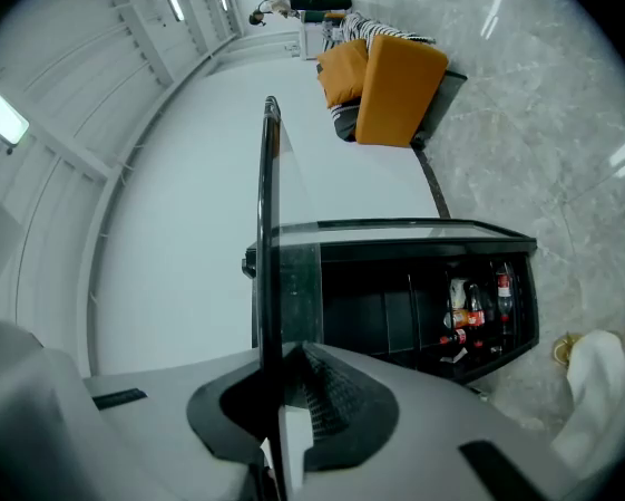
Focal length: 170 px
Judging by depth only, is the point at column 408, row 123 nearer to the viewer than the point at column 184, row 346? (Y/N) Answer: N
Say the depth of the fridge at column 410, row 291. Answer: 25.6 in
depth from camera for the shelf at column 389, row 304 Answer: 25.5 in
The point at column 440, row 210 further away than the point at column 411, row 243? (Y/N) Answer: Y
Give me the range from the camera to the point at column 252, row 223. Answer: 33.5 in
